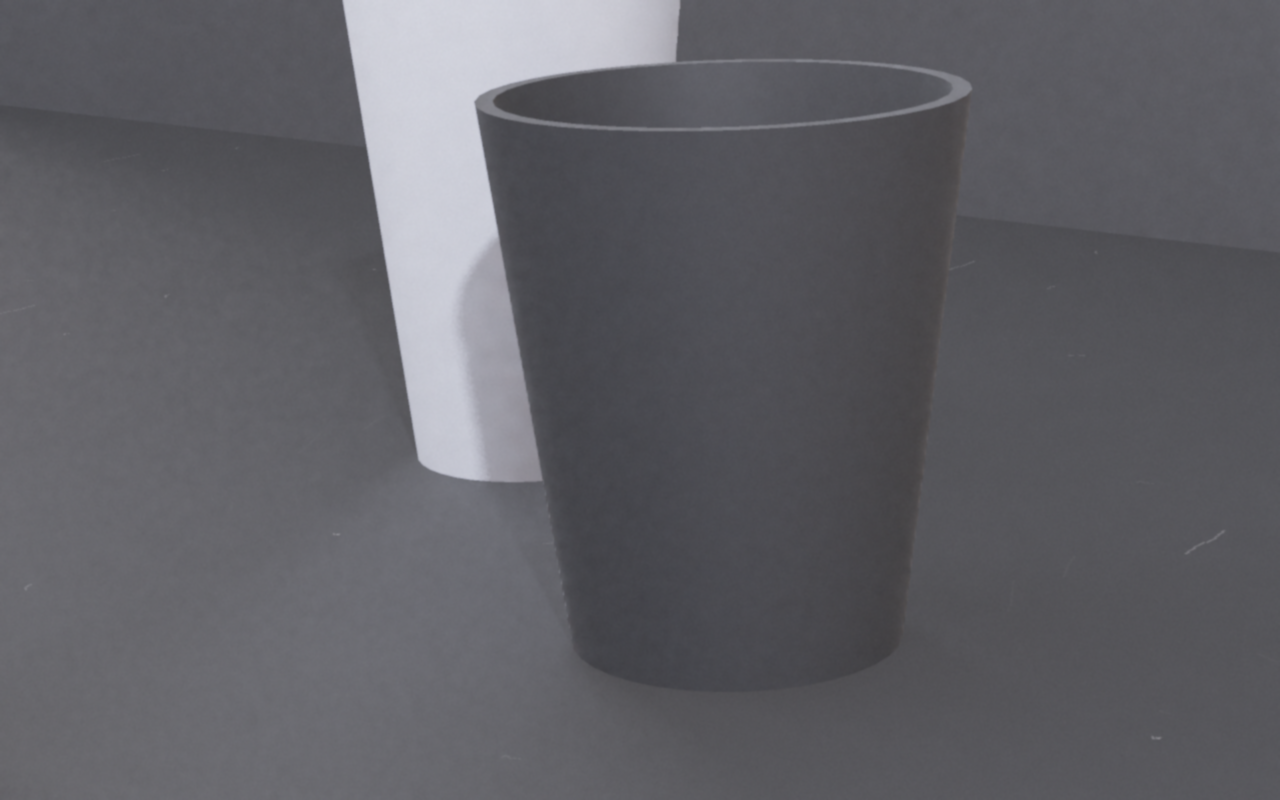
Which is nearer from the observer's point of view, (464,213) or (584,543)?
(584,543)

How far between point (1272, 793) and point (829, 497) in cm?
8.4

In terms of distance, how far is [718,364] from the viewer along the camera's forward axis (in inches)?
16.94

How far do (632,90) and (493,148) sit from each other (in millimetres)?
54

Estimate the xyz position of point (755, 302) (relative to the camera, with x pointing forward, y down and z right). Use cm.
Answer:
(42.7, -1.5, 1.8)

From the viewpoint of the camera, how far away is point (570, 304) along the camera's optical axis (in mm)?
437

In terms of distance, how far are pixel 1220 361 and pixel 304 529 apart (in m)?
0.232

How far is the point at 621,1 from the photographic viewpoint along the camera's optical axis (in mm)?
550

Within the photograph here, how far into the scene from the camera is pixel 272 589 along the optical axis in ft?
1.679

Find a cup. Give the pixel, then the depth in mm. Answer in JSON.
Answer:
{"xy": [730, 351], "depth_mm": 429}

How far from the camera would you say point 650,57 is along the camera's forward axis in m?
0.561

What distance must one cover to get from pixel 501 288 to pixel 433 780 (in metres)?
0.164

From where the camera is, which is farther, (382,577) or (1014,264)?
(1014,264)

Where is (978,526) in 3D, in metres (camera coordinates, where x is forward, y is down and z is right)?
(0.535, 0.024, 0.065)

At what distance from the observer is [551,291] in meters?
0.440

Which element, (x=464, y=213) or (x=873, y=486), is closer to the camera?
(x=873, y=486)

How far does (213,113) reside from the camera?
1.068 meters

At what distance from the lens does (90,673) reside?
0.471 meters
